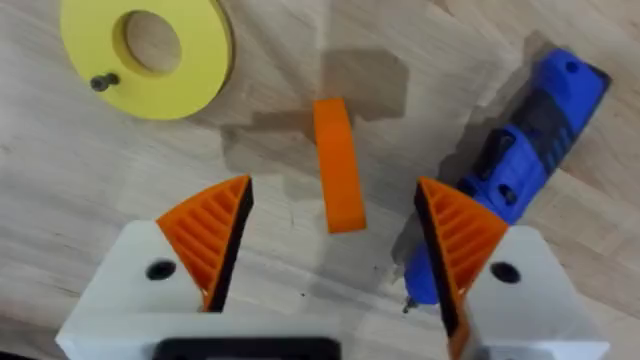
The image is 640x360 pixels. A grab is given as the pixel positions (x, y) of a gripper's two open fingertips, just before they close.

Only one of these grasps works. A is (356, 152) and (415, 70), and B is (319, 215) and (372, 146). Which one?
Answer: B

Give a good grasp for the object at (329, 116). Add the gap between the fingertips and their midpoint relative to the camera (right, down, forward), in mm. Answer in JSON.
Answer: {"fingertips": [[300, 173], [376, 163]], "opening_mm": 42, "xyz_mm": [8, -3, 199]}

